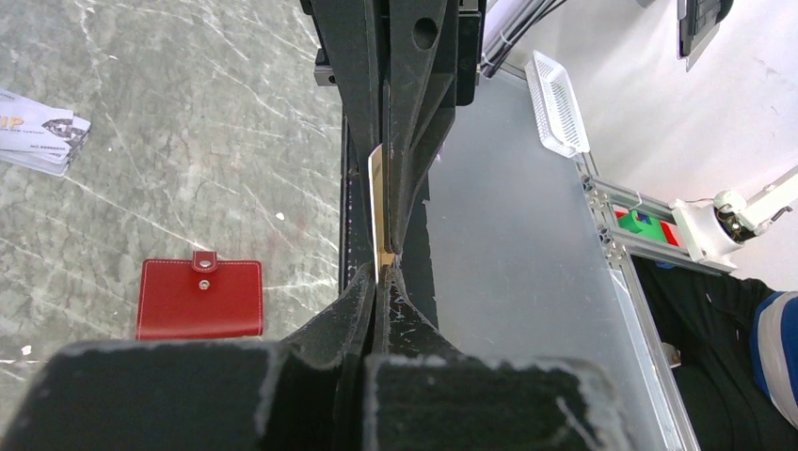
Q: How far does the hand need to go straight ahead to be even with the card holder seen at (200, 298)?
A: 4.1 inches
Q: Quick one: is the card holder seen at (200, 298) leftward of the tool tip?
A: Yes
